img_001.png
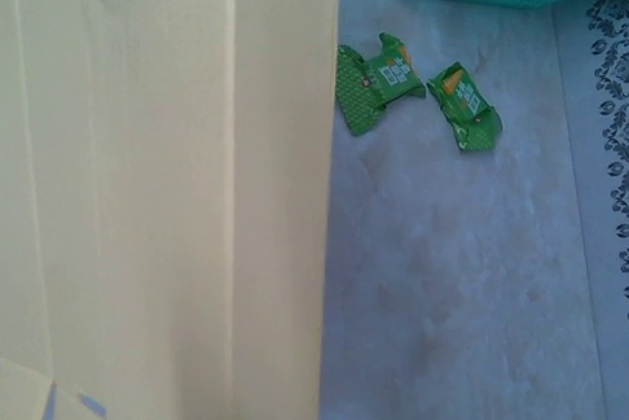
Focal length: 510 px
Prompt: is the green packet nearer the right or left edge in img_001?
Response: Right

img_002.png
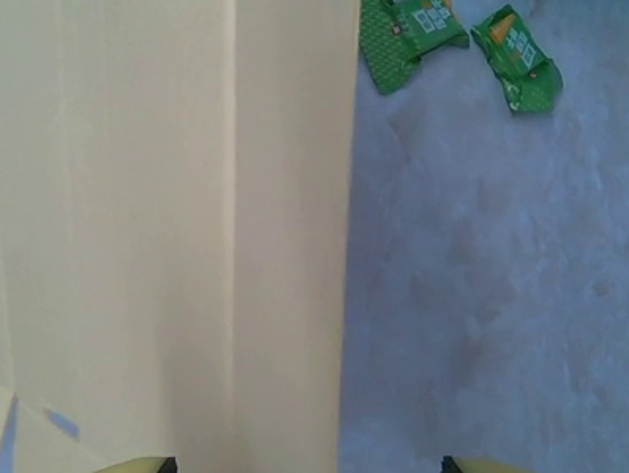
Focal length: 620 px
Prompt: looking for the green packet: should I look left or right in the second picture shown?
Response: Right

